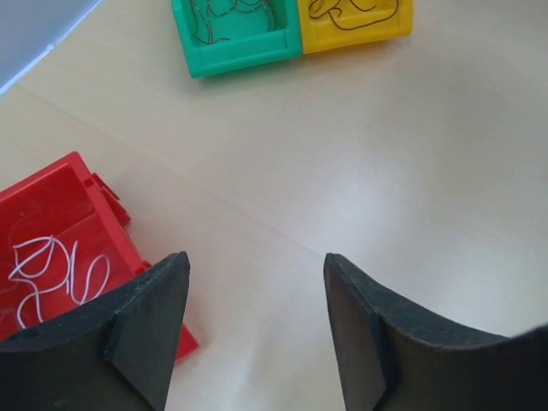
depth order the red bin seen at (12, 199) vs the spot at pixel (23, 5) - farther: the spot at pixel (23, 5)
depth reading for the spot at pixel (472, 325): 313 mm
distance from camera to the spot at pixel (515, 88): 414 mm
the spot at pixel (253, 376) observed depth: 305 mm
distance from the red bin seen at (12, 199) to the spot at pixel (23, 5): 276 mm
the spot at pixel (363, 236) z distance from camera: 351 mm
depth reading for the spot at pixel (380, 188): 371 mm
sensor-to-spot at pixel (91, 232) distance: 357 mm
